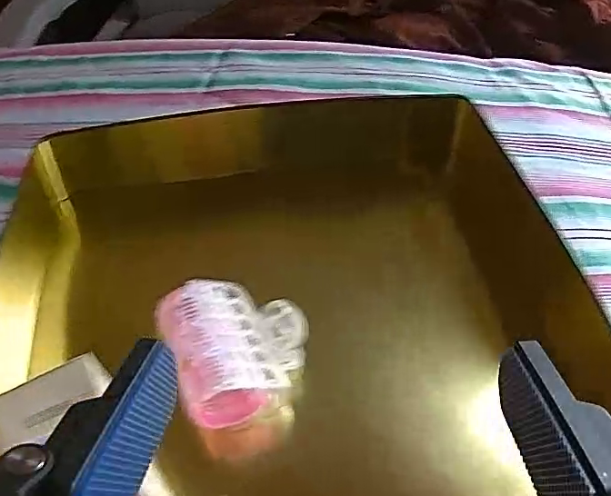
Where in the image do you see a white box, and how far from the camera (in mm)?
[46,397], 196 mm

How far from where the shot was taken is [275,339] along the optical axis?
0.817 feet

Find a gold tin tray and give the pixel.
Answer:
(546, 252)

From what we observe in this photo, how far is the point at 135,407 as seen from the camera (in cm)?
9.5

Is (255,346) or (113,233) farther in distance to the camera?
(113,233)

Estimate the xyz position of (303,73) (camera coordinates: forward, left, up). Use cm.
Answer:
(45.6, 0.3, 14.7)

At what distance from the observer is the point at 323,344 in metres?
0.282

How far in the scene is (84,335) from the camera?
28.2 centimetres

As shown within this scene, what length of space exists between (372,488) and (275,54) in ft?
1.228

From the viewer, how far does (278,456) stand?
241mm

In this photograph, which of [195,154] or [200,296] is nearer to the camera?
[200,296]

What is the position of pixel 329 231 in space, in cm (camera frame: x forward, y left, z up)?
(33.4, -1.4, 1.0)

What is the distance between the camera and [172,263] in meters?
0.316

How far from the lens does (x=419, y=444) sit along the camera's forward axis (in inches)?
9.60

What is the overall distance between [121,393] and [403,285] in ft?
0.752

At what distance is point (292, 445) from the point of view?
244mm

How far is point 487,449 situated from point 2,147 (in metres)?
0.398

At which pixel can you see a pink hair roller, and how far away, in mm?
(229,362), 231 mm

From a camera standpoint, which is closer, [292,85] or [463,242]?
[463,242]

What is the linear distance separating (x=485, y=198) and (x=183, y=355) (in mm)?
200
